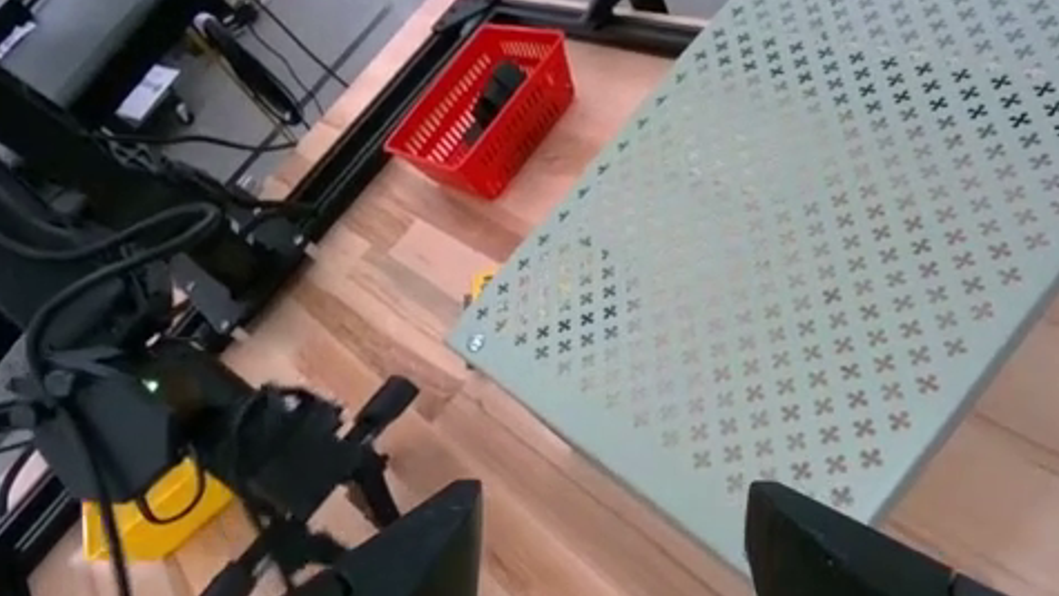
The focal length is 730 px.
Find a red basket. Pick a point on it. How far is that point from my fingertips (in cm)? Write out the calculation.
Where the fingertips would meet: at (617, 510), depth ≈ 10.9 cm
Red basket: at (473, 168), depth ≈ 58.9 cm
Ahead = object depth - fingertip depth = 58.9 - 10.9 = 48.0 cm
Right of the fingertips ≈ -7.0 cm
Down from the fingertips ≈ -19.5 cm
Straight-line distance = sqrt(ahead^2 + right^2 + down^2) = sqrt(48.0^2 + (-7.0)^2 + (-19.5)^2) = 52.3 cm
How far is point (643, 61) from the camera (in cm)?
62.3
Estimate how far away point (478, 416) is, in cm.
51.7
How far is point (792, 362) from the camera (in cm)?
26.9
